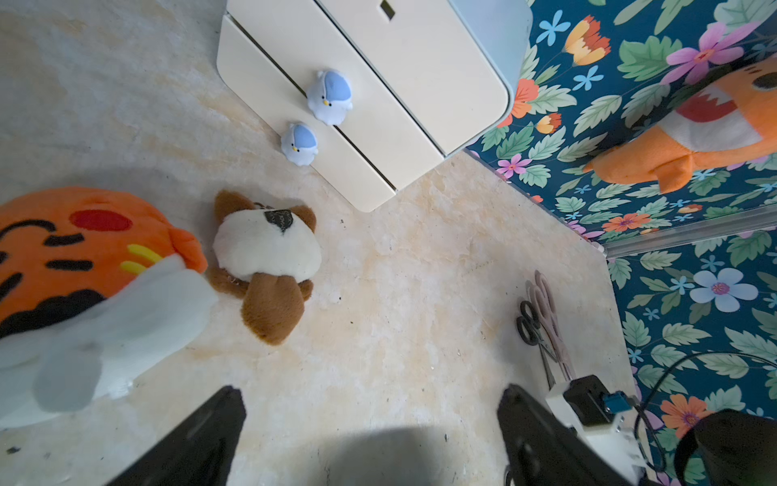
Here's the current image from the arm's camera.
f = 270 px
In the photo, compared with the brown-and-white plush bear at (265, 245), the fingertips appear lower.
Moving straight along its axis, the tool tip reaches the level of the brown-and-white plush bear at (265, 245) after 99 millimetres.
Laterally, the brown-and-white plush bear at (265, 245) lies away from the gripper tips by 74 millimetres left.
